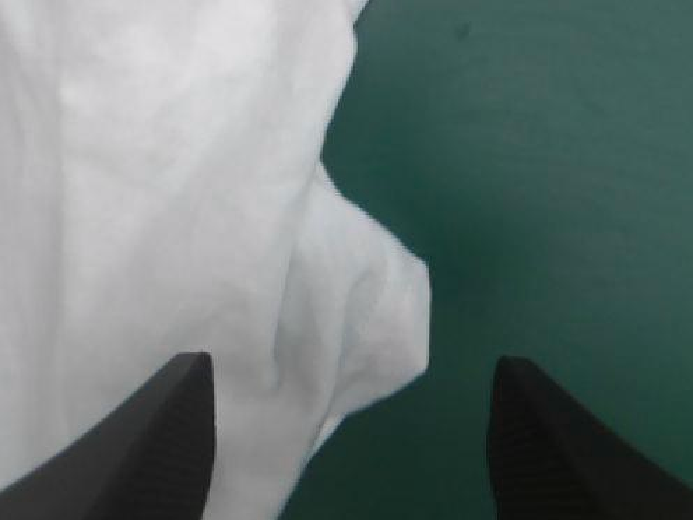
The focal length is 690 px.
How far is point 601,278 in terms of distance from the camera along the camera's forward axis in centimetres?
16.7

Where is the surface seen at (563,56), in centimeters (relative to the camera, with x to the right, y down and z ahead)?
(5.0, -4.6, 15.6)

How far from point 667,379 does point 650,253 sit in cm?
3.2

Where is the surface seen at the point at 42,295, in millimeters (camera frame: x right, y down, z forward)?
(-72, 8, 165)

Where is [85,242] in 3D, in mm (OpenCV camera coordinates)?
(-55, -4, 147)

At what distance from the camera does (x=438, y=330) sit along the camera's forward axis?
171 millimetres

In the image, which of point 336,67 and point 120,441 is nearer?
point 120,441

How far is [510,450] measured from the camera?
111 mm

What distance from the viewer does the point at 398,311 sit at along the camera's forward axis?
0.160 m

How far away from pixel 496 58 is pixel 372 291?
0.061 metres

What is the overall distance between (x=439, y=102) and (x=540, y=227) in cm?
3.8

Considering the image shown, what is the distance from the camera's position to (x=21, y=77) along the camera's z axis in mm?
154

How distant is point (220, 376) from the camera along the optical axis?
15.3 cm

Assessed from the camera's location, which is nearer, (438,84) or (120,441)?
(120,441)

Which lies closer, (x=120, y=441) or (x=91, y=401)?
(x=120, y=441)

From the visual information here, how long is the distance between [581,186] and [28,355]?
0.138 meters

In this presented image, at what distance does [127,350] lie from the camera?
0.150m

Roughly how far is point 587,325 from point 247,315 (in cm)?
8.2

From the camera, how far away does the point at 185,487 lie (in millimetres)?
105

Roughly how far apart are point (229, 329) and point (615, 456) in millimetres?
85

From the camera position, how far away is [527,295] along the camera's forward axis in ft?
0.552
